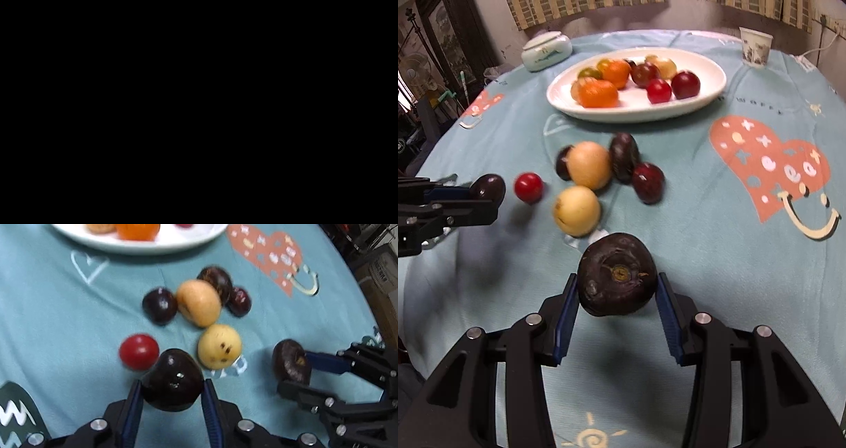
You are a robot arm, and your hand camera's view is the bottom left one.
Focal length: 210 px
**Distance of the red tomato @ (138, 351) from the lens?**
6 in.

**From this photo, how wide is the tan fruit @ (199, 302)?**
2 in.

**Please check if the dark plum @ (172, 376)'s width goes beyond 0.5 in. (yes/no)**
Yes.

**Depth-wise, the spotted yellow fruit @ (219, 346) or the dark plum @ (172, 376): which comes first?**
The dark plum.

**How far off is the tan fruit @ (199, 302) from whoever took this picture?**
7 in.

